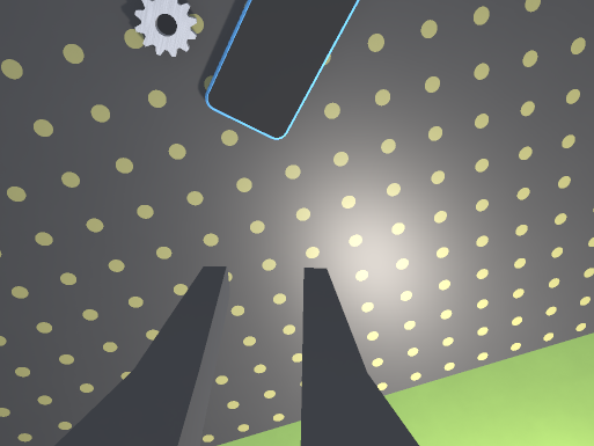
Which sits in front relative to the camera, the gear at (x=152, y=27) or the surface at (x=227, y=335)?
The gear at (x=152, y=27) sits closer.

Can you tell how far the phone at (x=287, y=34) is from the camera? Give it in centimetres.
Maybe 32.5 cm.

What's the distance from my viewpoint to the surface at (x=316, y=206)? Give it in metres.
Roughly 0.407 m from the viewpoint.

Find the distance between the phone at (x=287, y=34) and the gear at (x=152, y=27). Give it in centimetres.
9.5 cm

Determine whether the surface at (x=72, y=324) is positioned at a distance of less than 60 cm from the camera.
Yes

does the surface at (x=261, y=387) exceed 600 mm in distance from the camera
No

